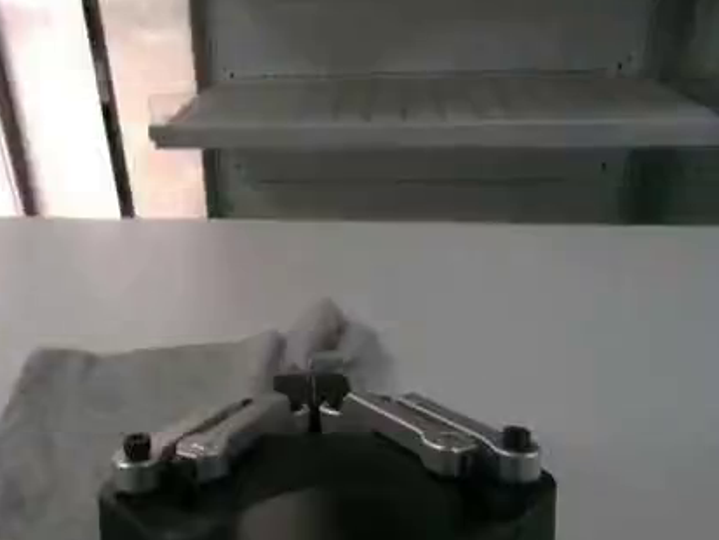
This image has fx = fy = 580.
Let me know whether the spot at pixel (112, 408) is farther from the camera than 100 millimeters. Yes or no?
yes
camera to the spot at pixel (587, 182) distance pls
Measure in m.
approx. 1.265 meters
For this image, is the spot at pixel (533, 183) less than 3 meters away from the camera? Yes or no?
yes
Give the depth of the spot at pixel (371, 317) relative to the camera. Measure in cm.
approx. 28.9 centimeters
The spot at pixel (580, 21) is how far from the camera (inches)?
approx. 45.8 inches
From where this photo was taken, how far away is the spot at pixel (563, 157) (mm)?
approx. 1246 millimeters
